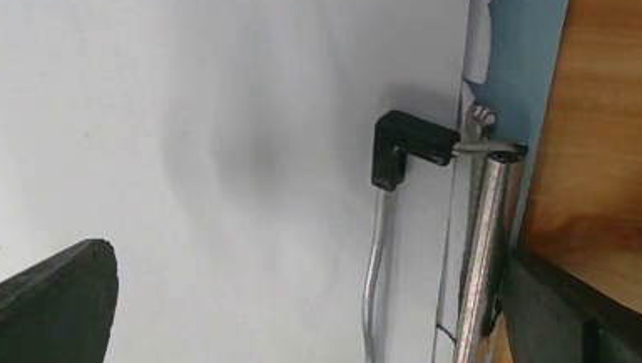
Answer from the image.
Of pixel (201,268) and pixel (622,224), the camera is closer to pixel (622,224).
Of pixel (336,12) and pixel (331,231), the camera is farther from pixel (331,231).
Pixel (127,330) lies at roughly 220 millimetres from the camera.
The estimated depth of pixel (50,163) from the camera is 192 millimetres.
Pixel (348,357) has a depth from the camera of 182 millimetres.
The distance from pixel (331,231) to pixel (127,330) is 91 millimetres.
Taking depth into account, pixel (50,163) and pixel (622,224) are 142 millimetres apart.
